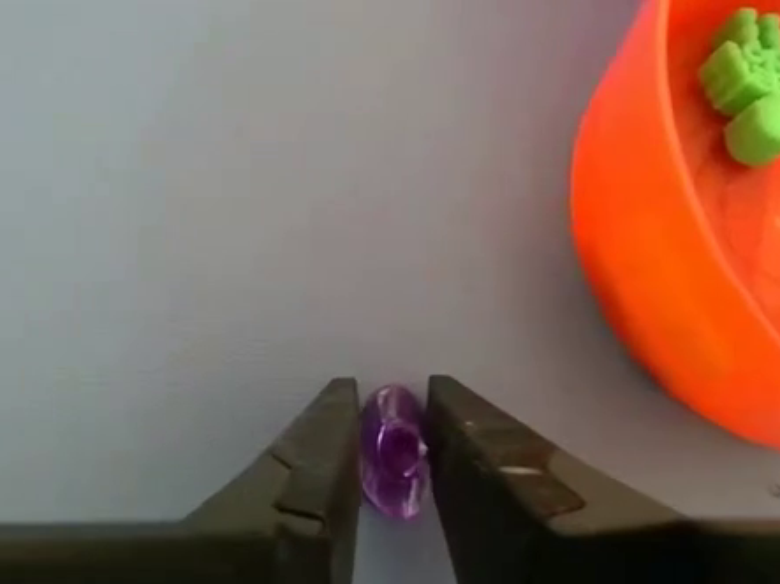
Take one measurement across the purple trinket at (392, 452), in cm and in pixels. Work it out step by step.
Actual span ≈ 2.4 cm
Opposite edges: (386, 386), (398, 517)
Apparent span = sqrt((398 - 386)^2 + (517 - 386)^2) = 132 px
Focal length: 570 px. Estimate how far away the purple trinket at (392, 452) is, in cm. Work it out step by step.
Depth = focal length * actual span / apparent span = 570 * 2.4 / 132 = 10.4 cm
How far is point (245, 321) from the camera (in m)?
0.108
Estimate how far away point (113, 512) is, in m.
0.099
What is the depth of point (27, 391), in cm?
10.1
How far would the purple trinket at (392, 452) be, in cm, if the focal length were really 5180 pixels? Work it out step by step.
Depth = focal length * actual span / apparent span = 5180 * 2.4 / 132 = 94.2 cm
